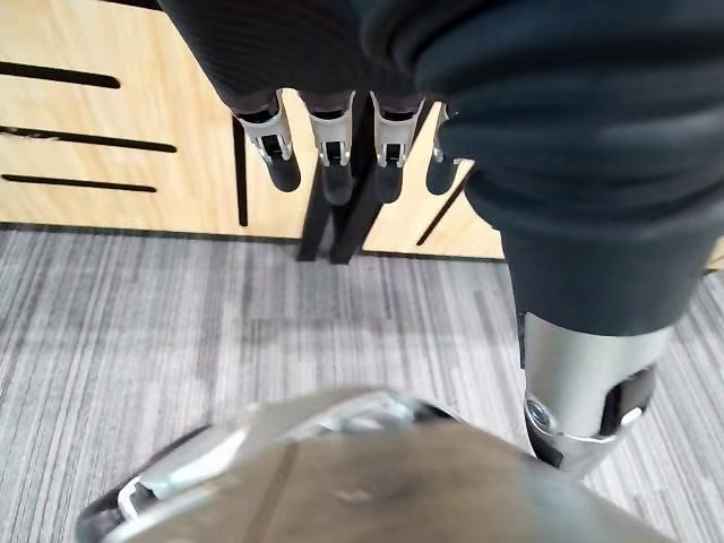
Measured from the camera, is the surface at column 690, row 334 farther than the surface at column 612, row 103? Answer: Yes
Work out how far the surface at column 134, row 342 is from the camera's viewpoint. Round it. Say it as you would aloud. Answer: Sixty-four centimetres
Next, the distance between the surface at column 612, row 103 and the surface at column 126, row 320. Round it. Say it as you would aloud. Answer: Seventy-nine centimetres
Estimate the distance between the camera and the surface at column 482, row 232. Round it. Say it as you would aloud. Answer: Seventy-nine centimetres
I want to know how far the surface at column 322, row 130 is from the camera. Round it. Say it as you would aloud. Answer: Fourteen centimetres
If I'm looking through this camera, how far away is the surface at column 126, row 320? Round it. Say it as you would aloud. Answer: Sixty-five centimetres
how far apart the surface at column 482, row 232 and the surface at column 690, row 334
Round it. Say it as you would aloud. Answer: Eighty-three centimetres
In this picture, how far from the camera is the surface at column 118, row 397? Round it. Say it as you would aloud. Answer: Fifty-nine centimetres
